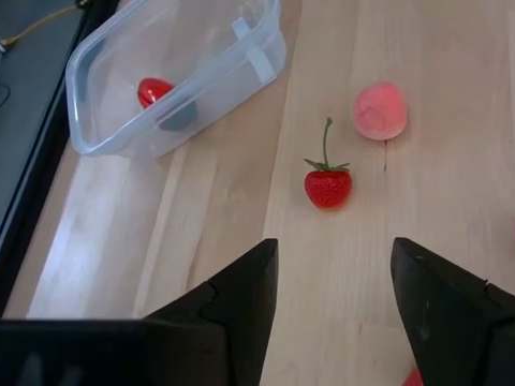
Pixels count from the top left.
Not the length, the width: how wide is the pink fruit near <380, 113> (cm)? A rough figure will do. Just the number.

3

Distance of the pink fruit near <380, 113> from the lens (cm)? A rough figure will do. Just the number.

19

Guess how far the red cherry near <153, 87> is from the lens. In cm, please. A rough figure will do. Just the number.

27

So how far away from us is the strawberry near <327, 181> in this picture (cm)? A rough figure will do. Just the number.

19

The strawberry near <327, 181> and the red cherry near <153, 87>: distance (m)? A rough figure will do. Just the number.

0.17

